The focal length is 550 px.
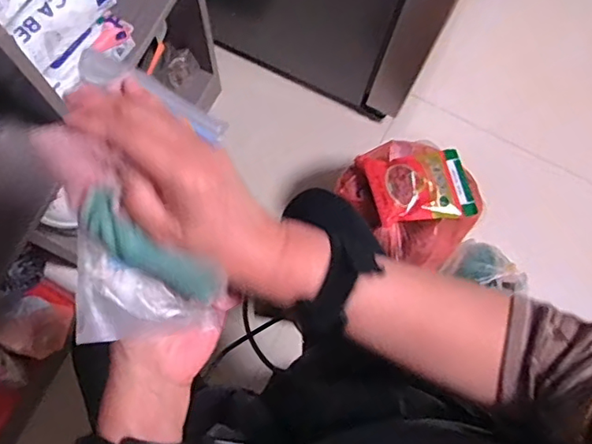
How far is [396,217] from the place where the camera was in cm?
91.4

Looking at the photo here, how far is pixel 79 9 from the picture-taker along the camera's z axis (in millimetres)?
683

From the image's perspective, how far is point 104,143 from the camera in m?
0.296

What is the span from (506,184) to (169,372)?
3.984ft

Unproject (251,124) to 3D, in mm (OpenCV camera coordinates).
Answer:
(-107, -229, 1301)

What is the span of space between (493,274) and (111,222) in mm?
871

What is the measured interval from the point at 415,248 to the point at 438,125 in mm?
402

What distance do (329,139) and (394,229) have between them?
427mm

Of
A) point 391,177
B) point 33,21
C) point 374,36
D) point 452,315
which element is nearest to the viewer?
point 452,315

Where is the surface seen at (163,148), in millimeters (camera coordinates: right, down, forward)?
(-71, -39, 293)

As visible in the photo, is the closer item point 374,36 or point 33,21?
point 33,21

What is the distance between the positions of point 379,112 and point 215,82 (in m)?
0.355

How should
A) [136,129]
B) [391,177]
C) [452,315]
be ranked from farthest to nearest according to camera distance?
[391,177] > [452,315] > [136,129]

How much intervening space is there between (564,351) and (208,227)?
222mm

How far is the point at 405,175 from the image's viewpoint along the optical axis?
0.924 metres

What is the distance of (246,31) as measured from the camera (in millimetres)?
1203

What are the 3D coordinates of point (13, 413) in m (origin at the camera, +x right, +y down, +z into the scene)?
(-0.535, 0.363, 1.014)

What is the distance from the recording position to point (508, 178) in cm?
138.5

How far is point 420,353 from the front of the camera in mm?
340

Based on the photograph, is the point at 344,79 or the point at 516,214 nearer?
the point at 344,79

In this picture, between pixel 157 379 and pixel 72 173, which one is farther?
pixel 157 379

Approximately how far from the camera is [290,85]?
4.111ft

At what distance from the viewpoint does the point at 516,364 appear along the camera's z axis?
0.334 metres
